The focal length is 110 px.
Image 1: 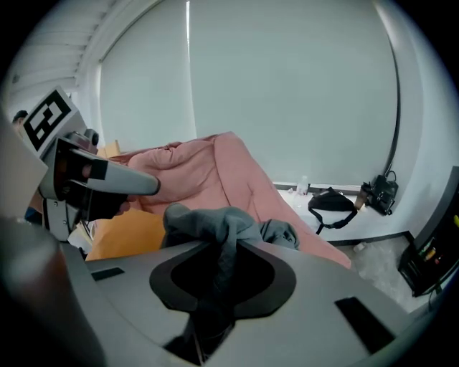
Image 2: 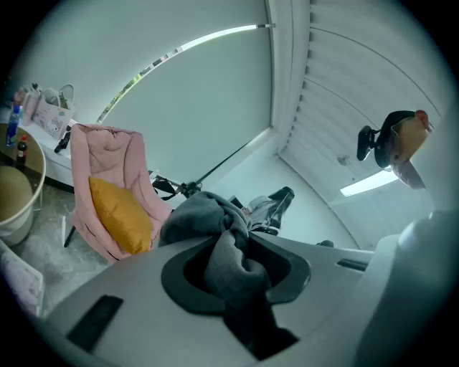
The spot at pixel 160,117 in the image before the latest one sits 71 centimeters from the camera.
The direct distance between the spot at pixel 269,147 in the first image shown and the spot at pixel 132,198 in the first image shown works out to 72 centimeters.
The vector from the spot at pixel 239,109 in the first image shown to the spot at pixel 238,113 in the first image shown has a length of 3 centimeters.
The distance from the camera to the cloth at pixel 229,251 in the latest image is 7 centimeters.
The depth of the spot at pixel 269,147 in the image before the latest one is 66 centimeters.
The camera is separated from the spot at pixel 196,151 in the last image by 144 centimeters.
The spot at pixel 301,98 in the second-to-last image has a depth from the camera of 46 centimeters.
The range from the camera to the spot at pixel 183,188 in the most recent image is 161 centimeters.
